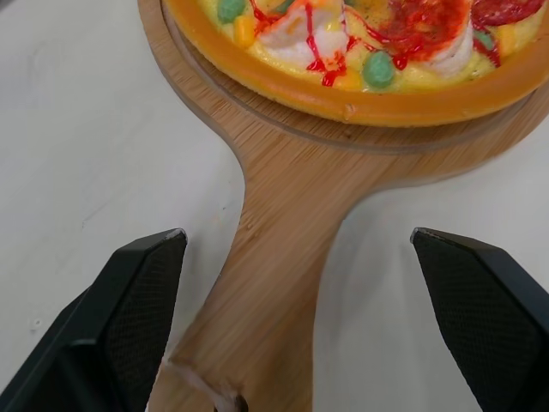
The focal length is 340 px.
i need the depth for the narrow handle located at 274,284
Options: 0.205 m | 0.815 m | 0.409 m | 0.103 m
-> 0.103 m
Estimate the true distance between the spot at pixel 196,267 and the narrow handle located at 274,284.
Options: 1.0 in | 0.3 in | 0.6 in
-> 1.0 in
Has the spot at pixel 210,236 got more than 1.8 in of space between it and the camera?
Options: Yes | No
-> Yes
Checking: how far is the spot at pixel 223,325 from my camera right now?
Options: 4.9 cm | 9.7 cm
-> 9.7 cm
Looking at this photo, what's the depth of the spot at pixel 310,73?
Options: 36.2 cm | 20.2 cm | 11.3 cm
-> 11.3 cm
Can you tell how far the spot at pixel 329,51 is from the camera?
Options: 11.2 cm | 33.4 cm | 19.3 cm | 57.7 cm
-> 11.2 cm
